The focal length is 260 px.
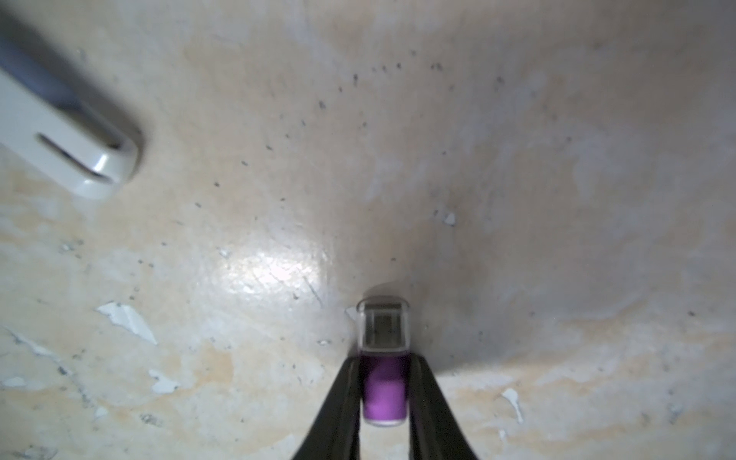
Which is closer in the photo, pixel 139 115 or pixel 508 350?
pixel 139 115

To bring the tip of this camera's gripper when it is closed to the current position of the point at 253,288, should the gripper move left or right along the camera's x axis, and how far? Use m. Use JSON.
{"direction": "left", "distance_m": 0.044}

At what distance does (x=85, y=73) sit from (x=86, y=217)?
0.124 ft

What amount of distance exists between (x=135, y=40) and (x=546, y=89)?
9.7cm

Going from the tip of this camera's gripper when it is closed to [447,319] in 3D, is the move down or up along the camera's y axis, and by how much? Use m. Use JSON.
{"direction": "up", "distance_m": 0.022}

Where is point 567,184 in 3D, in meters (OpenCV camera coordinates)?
(0.053, -0.011, 0.070)

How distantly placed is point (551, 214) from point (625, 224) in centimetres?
2.2

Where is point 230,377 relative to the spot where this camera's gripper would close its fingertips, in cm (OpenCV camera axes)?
(-5.9, 0.3, 0.4)

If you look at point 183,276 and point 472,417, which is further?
point 472,417

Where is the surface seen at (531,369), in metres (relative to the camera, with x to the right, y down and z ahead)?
(0.058, 0.049, 0.095)

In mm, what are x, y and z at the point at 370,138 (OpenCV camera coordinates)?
(-1, -21, 66)

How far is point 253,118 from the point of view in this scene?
0.213 feet

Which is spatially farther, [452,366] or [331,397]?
[452,366]

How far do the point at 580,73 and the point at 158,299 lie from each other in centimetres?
13.5

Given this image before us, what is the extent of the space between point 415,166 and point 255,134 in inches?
1.66

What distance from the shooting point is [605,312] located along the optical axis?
85 mm

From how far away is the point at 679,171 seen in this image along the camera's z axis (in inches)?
2.70

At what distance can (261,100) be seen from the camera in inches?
2.49

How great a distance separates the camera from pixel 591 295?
8.3 cm

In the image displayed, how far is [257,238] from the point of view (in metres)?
0.08

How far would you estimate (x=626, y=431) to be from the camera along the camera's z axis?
0.11m

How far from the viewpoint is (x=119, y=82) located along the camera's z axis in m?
0.06

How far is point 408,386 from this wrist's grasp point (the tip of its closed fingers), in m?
0.01

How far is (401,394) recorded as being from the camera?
0.263 ft

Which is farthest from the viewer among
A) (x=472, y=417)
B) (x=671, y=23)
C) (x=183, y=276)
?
(x=472, y=417)

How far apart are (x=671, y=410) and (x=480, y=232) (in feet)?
0.37

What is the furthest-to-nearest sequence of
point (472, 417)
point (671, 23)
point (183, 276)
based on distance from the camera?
point (472, 417), point (183, 276), point (671, 23)
